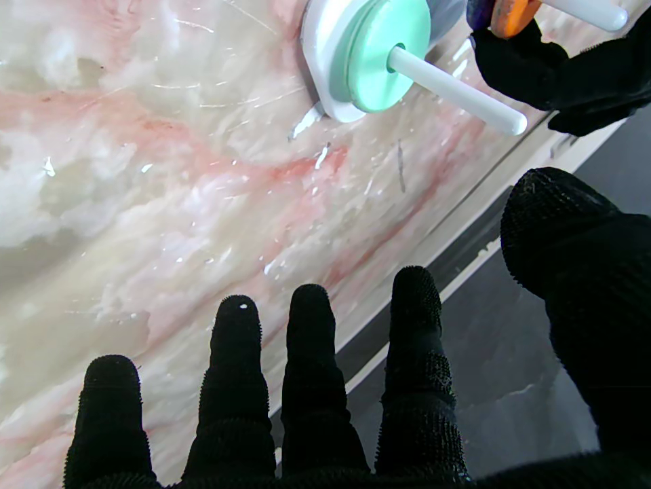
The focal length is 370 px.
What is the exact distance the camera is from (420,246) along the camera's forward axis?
609 mm

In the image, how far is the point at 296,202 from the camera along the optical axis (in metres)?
0.268

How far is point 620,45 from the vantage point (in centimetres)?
18.0

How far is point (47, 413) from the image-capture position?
0.740 ft

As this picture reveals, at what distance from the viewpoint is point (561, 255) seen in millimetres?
66

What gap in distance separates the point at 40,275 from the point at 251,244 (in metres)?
0.127

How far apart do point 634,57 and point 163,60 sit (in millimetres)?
212

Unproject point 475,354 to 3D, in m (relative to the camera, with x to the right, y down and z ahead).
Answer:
(0.207, 0.151, 0.510)

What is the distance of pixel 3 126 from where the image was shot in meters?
0.117

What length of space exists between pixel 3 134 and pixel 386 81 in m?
0.177

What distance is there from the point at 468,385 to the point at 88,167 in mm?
502

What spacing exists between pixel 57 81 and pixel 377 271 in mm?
468

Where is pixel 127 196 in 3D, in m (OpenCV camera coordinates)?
(-0.089, -0.021, 0.167)

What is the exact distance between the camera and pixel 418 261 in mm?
601

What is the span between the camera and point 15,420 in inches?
8.29

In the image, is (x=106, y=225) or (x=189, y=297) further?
(x=189, y=297)

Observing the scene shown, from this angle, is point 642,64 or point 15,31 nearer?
point 15,31

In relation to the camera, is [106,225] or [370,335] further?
[370,335]

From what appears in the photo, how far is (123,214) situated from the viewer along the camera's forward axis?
17.2cm

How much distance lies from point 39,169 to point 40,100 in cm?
2.6

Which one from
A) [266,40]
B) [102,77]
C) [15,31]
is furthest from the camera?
[266,40]

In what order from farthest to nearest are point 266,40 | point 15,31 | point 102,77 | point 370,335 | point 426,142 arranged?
point 370,335
point 426,142
point 266,40
point 102,77
point 15,31

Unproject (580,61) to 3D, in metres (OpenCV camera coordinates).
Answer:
(0.130, -0.093, 0.190)
